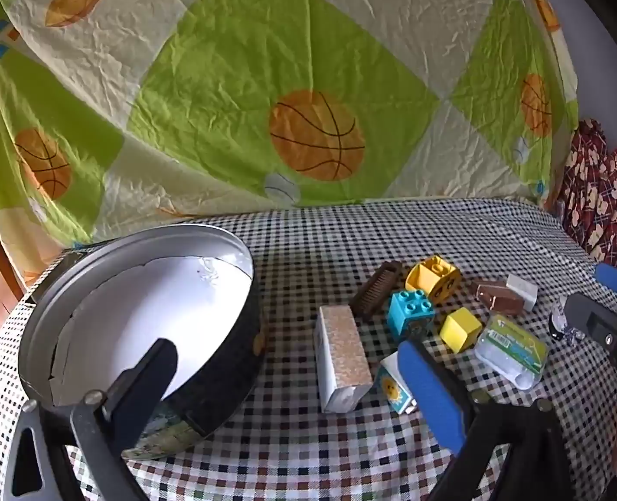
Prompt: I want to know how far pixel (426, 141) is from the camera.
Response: About 42.3 centimeters

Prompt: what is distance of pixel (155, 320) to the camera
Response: About 24.5 centimeters

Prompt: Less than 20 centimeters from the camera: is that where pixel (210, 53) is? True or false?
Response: False

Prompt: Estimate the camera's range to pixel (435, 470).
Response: About 12.0 centimeters

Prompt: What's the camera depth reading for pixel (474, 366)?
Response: About 19.1 centimeters

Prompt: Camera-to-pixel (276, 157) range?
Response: About 40.4 centimeters

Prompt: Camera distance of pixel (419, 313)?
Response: About 20.5 centimeters

